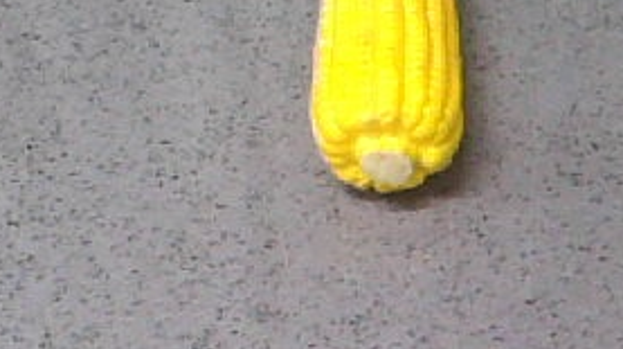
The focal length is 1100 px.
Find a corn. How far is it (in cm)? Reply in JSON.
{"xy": [385, 111], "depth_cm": 34.9}
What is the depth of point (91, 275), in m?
0.361
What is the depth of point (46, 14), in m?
0.450
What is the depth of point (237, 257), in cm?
36.4
